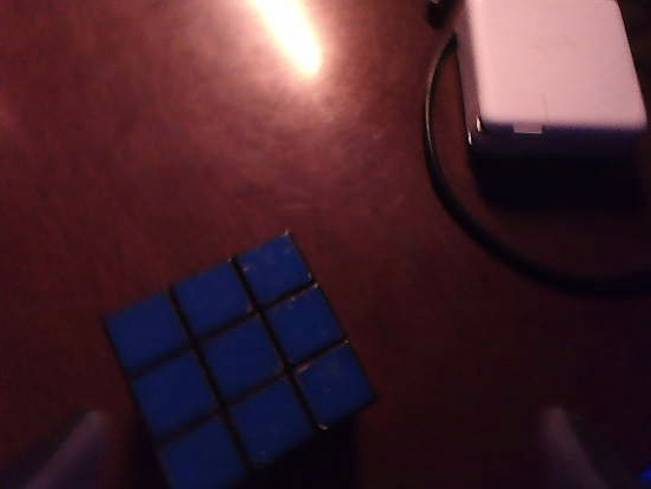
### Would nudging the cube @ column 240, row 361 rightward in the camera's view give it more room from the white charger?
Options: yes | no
no

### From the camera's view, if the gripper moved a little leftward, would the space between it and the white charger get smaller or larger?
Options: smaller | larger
larger

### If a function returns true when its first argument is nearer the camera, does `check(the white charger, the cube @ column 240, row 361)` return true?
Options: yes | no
no

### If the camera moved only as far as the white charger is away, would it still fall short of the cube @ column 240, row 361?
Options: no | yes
no

